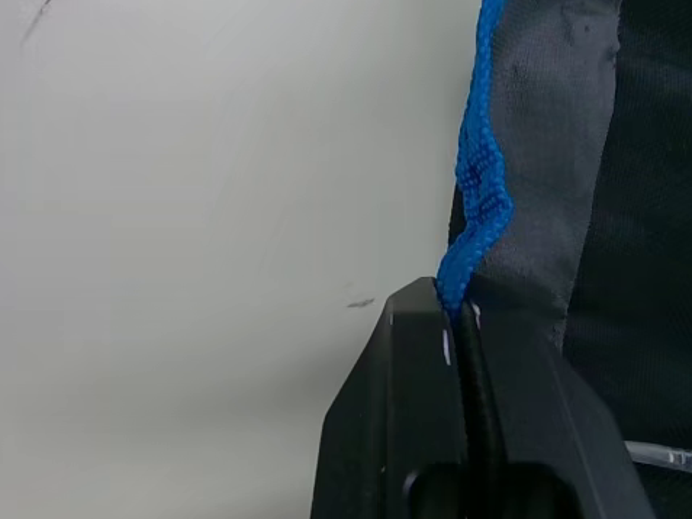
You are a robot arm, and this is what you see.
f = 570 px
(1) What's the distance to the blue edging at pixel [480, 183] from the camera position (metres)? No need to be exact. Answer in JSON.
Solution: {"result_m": 0.10}
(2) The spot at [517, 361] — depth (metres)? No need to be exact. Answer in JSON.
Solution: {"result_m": 0.07}
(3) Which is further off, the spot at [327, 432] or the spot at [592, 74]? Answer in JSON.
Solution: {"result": "spot at [592, 74]"}
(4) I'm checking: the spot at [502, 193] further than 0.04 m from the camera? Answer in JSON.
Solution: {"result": true}
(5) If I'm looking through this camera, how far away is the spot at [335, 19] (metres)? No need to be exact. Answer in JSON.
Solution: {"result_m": 0.14}
